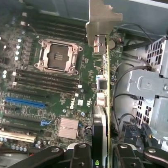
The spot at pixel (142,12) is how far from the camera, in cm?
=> 26.4 cm
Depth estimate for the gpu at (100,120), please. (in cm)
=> 13.6 cm
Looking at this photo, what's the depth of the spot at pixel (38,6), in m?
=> 0.348 m
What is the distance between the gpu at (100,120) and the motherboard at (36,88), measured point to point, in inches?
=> 9.6 in
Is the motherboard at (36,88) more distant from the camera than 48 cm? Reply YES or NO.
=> NO
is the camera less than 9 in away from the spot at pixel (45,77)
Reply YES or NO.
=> NO
